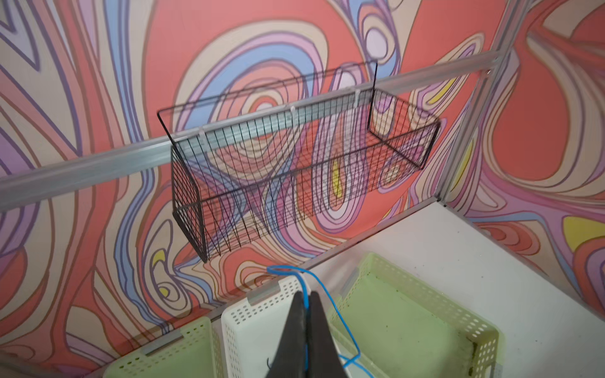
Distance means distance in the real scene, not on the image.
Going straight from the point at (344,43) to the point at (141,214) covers 18.8 inches.
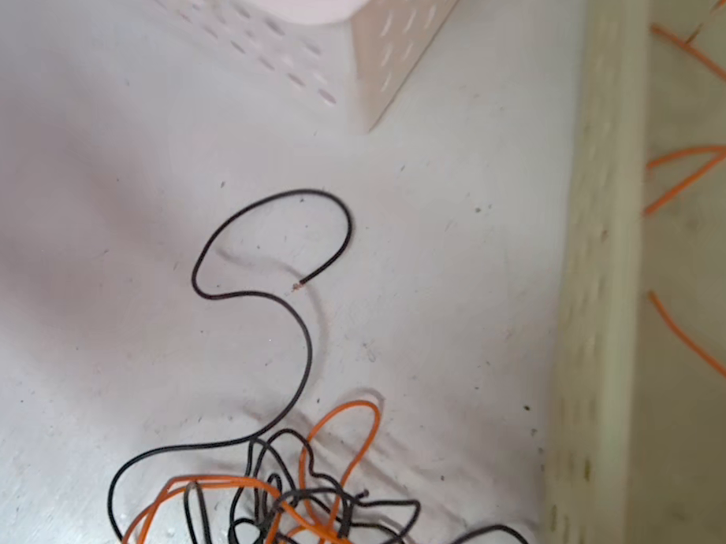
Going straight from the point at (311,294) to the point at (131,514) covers 4.2 inches.
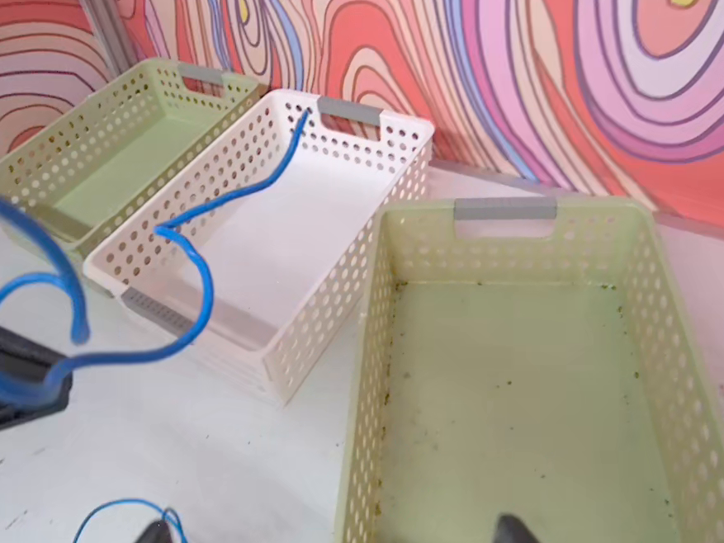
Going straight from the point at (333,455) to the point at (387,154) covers 11.8 inches.
